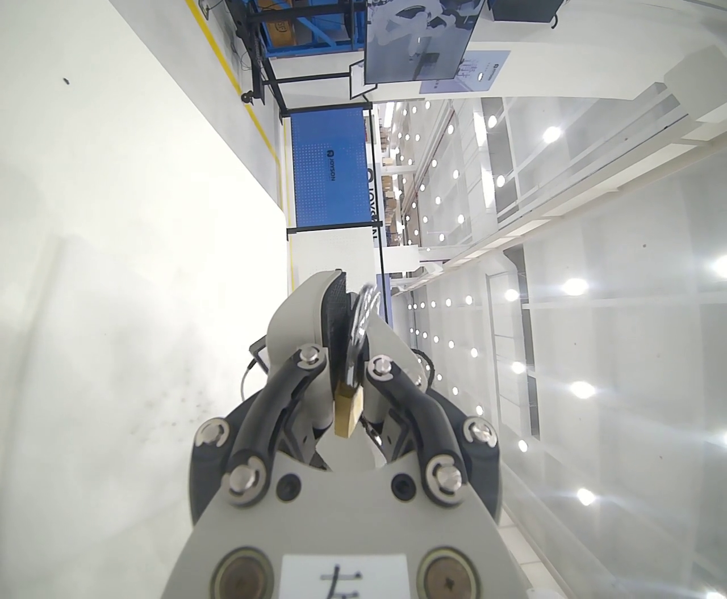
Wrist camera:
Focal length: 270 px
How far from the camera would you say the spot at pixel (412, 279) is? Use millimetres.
6190

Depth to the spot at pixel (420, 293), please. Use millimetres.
6878

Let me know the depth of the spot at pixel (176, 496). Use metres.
0.256

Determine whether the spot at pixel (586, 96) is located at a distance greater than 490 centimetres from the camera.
No.

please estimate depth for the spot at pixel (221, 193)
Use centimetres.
36.9

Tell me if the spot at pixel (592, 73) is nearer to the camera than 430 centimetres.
Yes.

